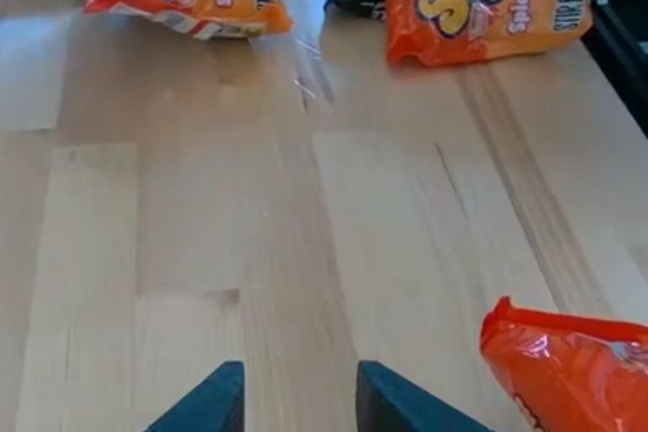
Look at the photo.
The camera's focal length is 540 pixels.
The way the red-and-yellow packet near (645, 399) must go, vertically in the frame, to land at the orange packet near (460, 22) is up.
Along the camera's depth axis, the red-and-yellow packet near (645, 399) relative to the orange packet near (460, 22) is closer.
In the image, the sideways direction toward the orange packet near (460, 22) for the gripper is right.
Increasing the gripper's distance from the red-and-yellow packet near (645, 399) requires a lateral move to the left.
